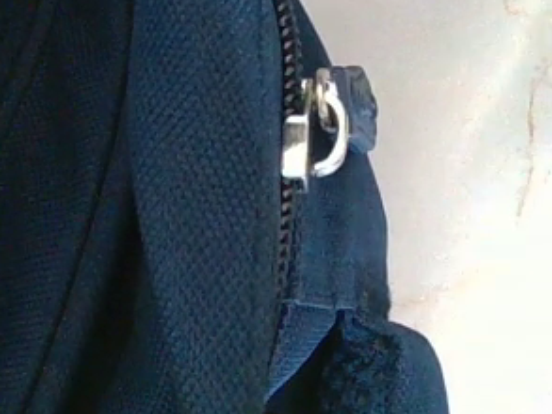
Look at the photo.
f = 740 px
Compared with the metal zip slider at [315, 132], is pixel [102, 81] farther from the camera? Yes
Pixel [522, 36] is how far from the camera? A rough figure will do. I'd estimate 20 cm.
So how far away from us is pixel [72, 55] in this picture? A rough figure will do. Its depth is about 11 cm.
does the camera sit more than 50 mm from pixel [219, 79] Yes
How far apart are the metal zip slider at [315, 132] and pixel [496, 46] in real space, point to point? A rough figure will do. That's roughly 13 cm.
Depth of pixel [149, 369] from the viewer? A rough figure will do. That's 11 cm.
